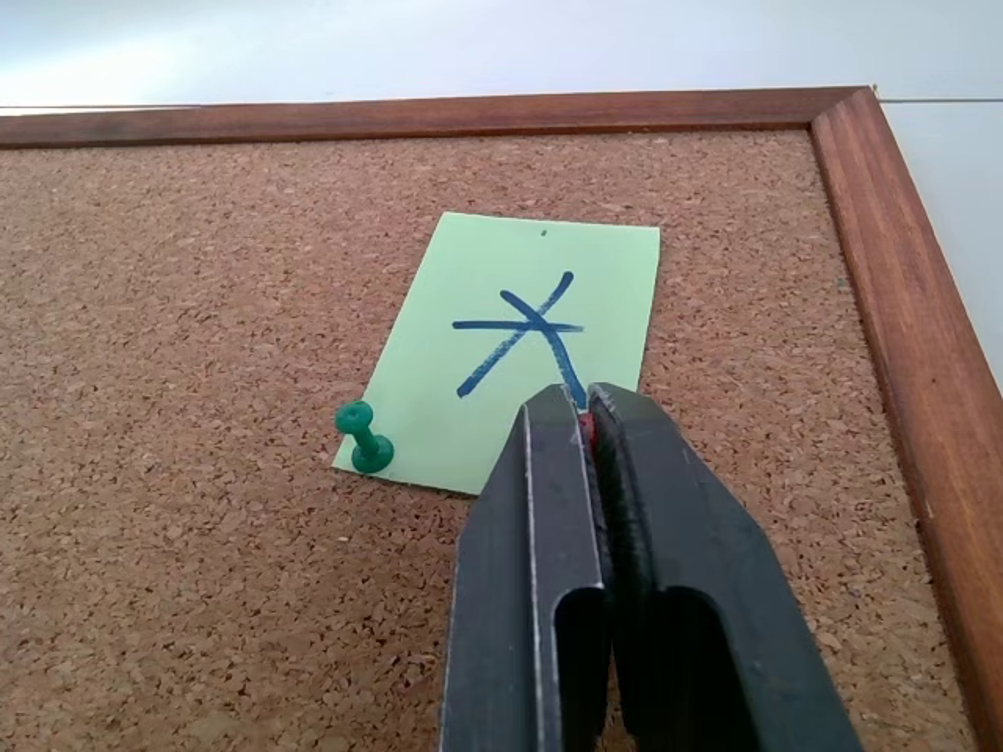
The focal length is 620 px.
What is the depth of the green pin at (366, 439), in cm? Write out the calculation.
Real span: about 1.4 cm
Edges: (350, 403), (380, 471)
Apparent span = sqrt((380 - 350)^2 + (471 - 403)^2) = 74 px
Depth = focal length * real span / apparent span = 620 * 1.4 / 74 = 11.7 cm
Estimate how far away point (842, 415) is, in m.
0.113
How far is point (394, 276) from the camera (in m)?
0.148
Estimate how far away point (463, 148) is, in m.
0.178
